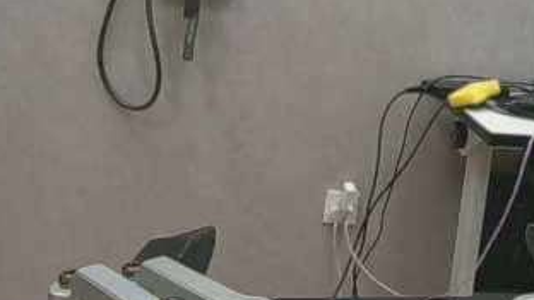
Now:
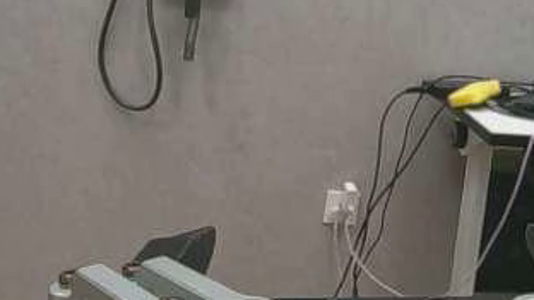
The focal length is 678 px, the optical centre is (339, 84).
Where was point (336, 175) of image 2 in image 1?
[335, 175]
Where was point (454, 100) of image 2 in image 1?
[453, 100]
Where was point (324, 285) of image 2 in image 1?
[323, 285]
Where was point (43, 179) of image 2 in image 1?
[42, 179]
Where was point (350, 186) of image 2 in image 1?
[349, 186]
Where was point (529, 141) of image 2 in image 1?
[529, 141]
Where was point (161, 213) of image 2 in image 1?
[160, 213]
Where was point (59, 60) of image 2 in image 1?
[58, 60]
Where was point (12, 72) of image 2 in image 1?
[11, 72]
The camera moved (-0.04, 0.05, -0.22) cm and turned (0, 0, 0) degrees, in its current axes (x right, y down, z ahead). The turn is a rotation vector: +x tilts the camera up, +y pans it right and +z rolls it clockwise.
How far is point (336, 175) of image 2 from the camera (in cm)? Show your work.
Match in image 1: (335, 175)
Lens distortion: small
With the camera's turn undone = (335, 175) rotated by (0, 0, 0) degrees = (335, 175)
Parallax in x = 335 - 336 = -1 px, too small to triangulate
Estimated depth: about 173.2 cm
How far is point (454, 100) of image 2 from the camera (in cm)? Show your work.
Match in image 1: (453, 100)
Lens distortion: small
With the camera's turn undone = (453, 100) rotated by (0, 0, 0) degrees = (453, 100)
Parallax in x = 453 - 454 = -1 px, too small to triangulate
Estimated depth: about 137.6 cm
